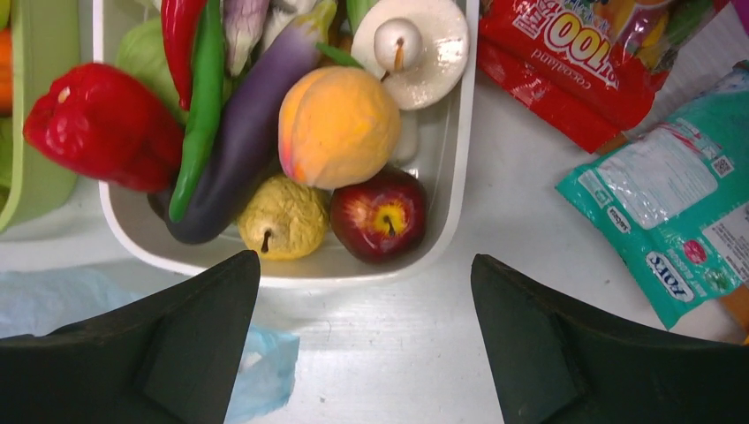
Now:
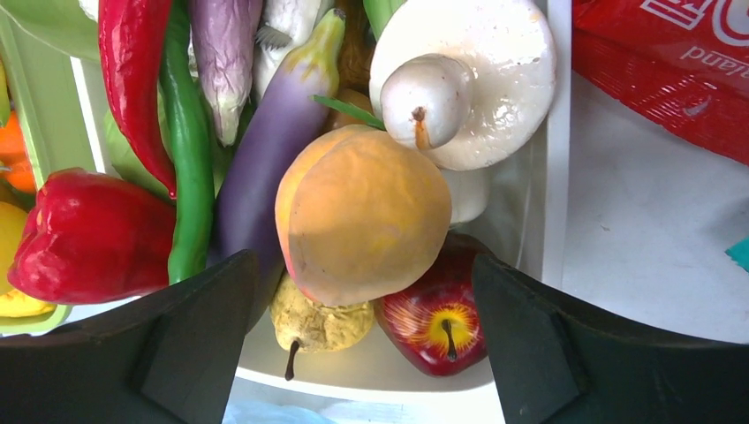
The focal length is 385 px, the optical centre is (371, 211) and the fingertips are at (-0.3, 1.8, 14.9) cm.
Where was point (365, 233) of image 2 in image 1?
[354, 117]
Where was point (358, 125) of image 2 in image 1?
[345, 66]
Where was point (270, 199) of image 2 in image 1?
[272, 110]
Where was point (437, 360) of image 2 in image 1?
[377, 245]
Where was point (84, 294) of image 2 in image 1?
[96, 163]
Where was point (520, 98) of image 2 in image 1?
[448, 61]
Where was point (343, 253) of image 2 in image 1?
[337, 130]
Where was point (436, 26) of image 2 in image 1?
[404, 10]
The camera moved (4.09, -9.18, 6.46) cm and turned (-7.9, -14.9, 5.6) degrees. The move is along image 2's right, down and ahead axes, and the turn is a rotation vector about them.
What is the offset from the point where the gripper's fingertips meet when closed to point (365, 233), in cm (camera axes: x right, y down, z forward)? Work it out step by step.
Same point in image 1: (354, 117)
Lens distortion: small
Corrected for the turn = (354, 117) rotated by (7.9, 14.9, -5.6) degrees = (444, 53)
Disparity in y = 53 - 233 = -180 px
Pixels from centre = 53 - 211 = -158 px
Depth = (focal length * move down - pixels from centre * move ahead) / disparity = (385 * (-9.18) - (-158) * 6.46) / (-180) = (-3534.3 - (-1020.68)) / (-180) = -2513.62 / (-180) = 14.0 cm
Right of the camera = (x - centre x) * depth / focal length = (365 - 371) * 14.0 / 385 = -0.2 cm
Down from the camera = (y - centre y) * depth / focal length = (233 - 211) * 14.0 / 385 = 0.8 cm
Offset = (right, down, depth) - fingertips = (-0.2, 0.8, 14.0) - (-0.3, 1.8, 14.9) = (0.1, -1.0, -0.9) cm
Between the fingers? maybe
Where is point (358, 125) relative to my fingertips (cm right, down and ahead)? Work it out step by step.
Same point in image 1: (345, 66)
Lens distortion: small
Corrected for the turn = (345, 66) rotated by (7.9, 14.9, -5.6) degrees = (430, -2)
Disparity in y = -2 - 125 = -127 px
Pixels from centre = -2 - 211 = -213 px
Depth = (focal length * move down - pixels from centre * move ahead) / disparity = (385 * (-9.18) - (-213) * 6.46) / (-127) = (-3534.3 - (-1375.98)) / (-127) = -2158.32 / (-127) = 17.0 cm
Right of the camera = (x - centre x) * depth / focal length = (358 - 371) * 17.0 / 385 = -0.6 cm
Down from the camera = (y - centre y) * depth / focal length = (125 - 211) * 17.0 / 385 = -3.8 cm
Offset = (right, down, depth) - fingertips = (-0.6, -3.8, 17.0) - (-0.3, 1.8, 14.9) = (-0.3, -5.6, 2.1) cm
Between the fingers? no
